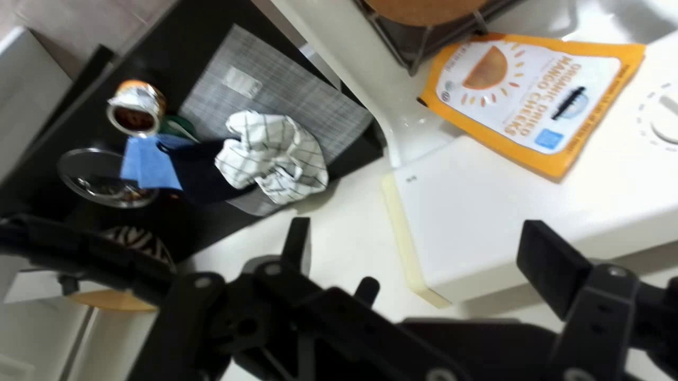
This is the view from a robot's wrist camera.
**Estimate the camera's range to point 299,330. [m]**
0.097 metres

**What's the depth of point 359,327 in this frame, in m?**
0.085 metres

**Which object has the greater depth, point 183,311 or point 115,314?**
Point 115,314

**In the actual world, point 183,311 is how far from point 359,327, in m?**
0.044 metres

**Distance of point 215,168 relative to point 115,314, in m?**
0.798 metres

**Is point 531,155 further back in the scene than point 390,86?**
Nope

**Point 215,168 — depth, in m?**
0.870 metres

